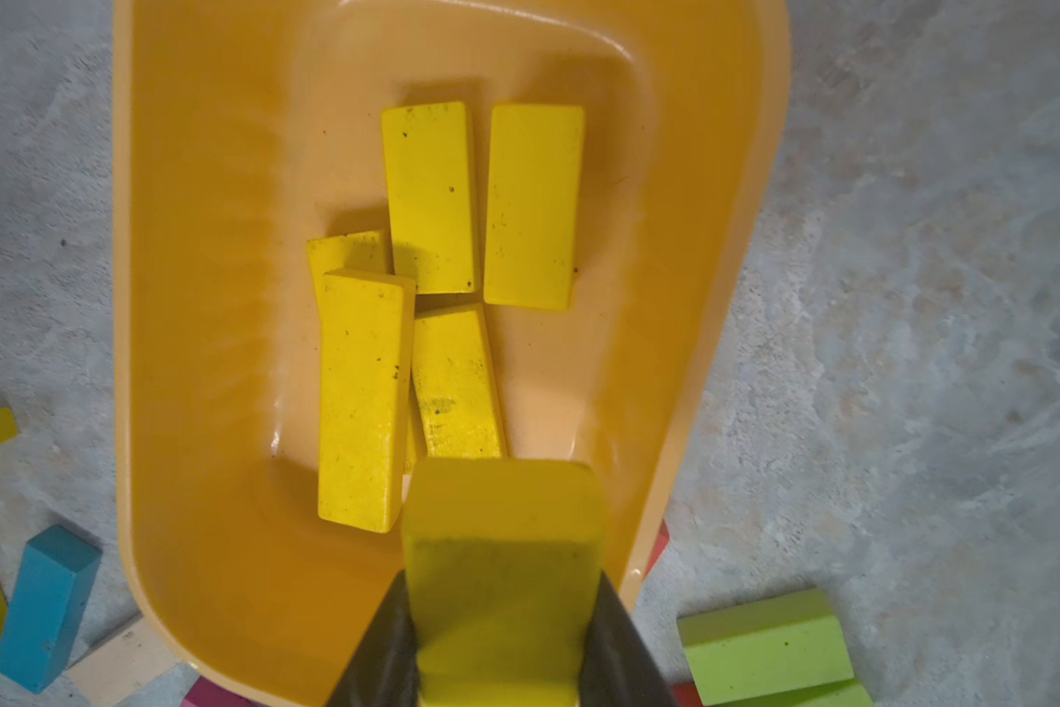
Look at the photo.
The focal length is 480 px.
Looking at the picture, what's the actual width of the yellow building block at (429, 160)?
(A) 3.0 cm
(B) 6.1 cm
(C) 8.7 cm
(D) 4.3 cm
A

